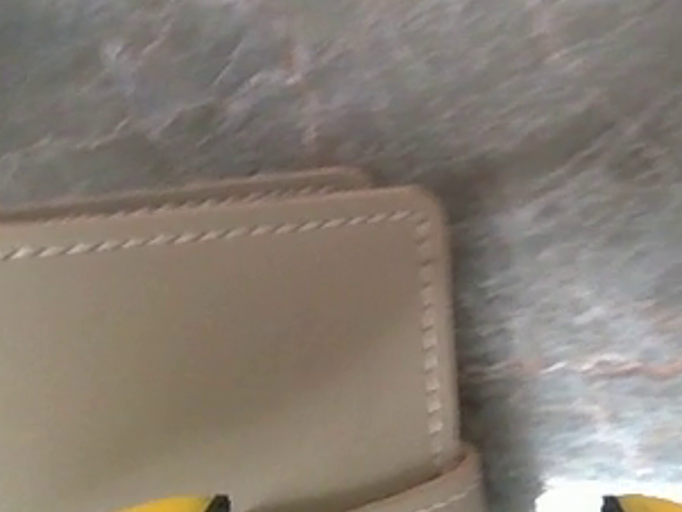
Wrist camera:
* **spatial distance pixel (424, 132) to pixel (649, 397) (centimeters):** 4.9
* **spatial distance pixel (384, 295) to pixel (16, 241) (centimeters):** 4.6
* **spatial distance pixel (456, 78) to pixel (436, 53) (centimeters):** 0.5
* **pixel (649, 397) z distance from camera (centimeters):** 12.3
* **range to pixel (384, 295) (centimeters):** 12.0
